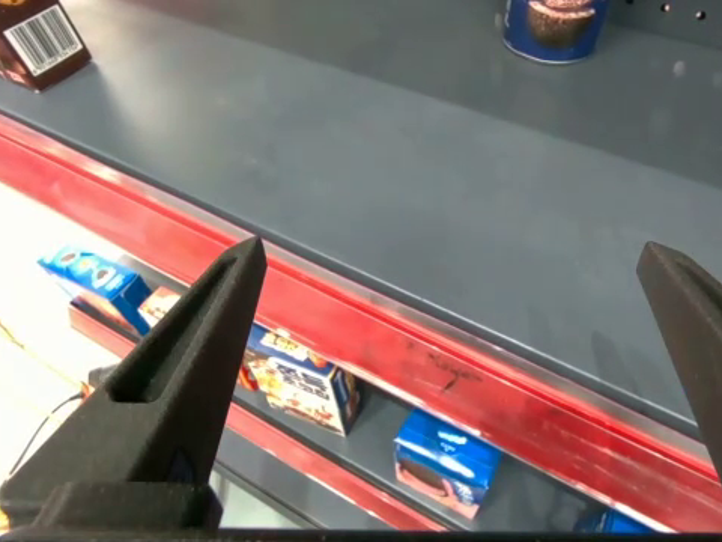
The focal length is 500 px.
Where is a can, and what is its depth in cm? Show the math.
Position in the image: (551, 27)
Edges: (504, 32), (597, 32)
Apparent size = 597 − 504 = 93 px
Real size ≈ 5.9 cm
Depth = focal length × real size / apparent size = 500 × 5.9 / 93 = 31.7 cm
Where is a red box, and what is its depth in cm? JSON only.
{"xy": [12, 36], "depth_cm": 26.8}
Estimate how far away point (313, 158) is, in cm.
26.0
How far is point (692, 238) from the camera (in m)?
0.235
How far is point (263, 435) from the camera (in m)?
0.587
